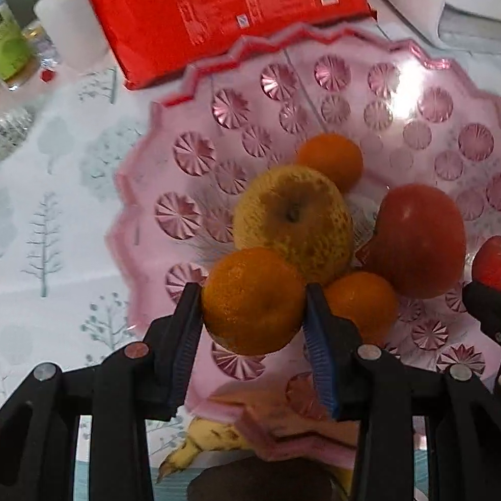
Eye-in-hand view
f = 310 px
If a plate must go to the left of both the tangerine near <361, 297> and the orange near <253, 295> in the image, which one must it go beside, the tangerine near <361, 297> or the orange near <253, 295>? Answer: the orange
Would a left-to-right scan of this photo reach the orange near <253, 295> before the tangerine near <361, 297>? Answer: yes
